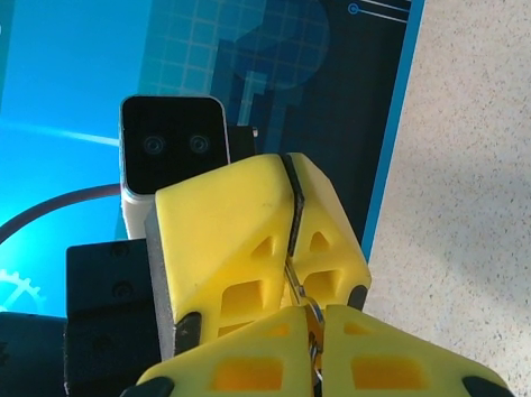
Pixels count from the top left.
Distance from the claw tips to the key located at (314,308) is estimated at 0.9 centimetres.
